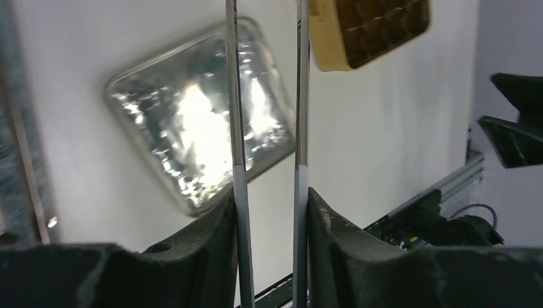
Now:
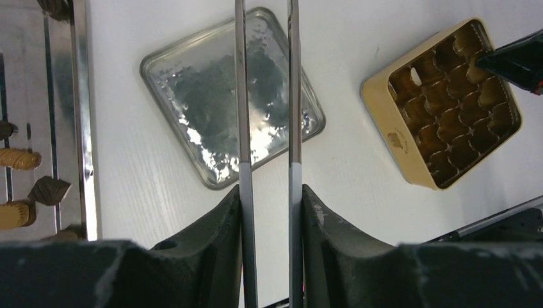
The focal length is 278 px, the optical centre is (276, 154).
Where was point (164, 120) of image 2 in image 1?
[134, 152]
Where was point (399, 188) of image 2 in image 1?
[351, 189]
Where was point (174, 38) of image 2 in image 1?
[141, 51]
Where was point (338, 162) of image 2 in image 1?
[306, 173]
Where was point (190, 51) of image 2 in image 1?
[162, 68]
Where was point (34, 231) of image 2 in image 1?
out of view
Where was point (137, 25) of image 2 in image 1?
[90, 33]
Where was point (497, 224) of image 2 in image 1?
[413, 206]
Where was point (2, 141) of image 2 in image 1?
out of view
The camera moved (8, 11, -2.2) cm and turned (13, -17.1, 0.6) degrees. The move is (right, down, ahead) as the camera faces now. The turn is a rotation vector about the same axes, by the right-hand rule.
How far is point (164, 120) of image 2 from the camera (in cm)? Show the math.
In image 1: (134, 152)
Lens distortion: small
Corrected for the turn = (134, 152) rotated by (-13, 17.1, -0.6) degrees = (226, 215)
Shift in y = 215 - 120 = 95 px
Pixels from centre = 215 - 154 = 61 px
Depth = (focal length × move down - pixels from centre × move ahead) / shift = (278 × 11 - 61 × (-2.2)) / 95 = (3058 - (-134.2)) / 95 = 3192.2 / 95 = 33.6 cm
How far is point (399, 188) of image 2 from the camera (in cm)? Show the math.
In image 1: (351, 189)
Lens distortion: small
Corrected for the turn = (351, 189) rotated by (-13, 17.1, -0.6) degrees = (461, 266)
Shift in y = 266 - 188 = 78 px
Pixels from centre = 266 - 154 = 112 px
Depth = (focal length × move down - pixels from centre × move ahead) / shift = (278 × 11 - 112 × (-2.2)) / 78 = (3058 - (-246.4)) / 78 = 3304.4 / 78 = 42.4 cm
